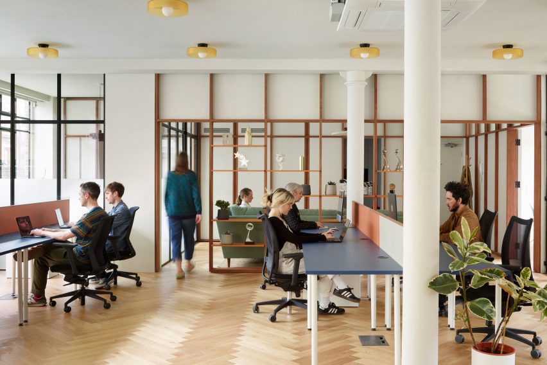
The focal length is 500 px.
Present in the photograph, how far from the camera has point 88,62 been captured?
22.2 feet

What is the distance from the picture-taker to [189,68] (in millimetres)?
6766

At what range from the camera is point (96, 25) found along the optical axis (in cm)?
515

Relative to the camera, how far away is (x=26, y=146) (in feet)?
23.6

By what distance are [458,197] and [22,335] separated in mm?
4265

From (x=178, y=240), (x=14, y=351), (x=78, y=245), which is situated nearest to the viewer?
(x=14, y=351)

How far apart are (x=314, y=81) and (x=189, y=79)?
178 centimetres

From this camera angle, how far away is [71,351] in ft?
13.3

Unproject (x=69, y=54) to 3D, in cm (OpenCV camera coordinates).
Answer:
(-265, -166, 646)

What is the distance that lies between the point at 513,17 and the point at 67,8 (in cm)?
424

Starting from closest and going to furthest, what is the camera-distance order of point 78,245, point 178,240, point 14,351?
1. point 14,351
2. point 78,245
3. point 178,240

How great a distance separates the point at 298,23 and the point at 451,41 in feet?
6.36

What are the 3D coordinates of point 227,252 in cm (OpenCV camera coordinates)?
(-66, 101, 721)

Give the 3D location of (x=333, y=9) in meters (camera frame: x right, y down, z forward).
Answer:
(0.51, -1.45, 4.20)

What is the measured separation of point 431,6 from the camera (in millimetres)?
2852

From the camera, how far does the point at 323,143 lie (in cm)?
1029

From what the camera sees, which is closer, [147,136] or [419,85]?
[419,85]

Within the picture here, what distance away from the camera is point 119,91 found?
277 inches

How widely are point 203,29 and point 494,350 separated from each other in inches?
162

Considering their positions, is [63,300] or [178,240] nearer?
[63,300]

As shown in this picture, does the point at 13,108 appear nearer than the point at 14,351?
No

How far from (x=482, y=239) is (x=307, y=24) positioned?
9.18 ft

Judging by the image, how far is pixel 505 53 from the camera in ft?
19.3
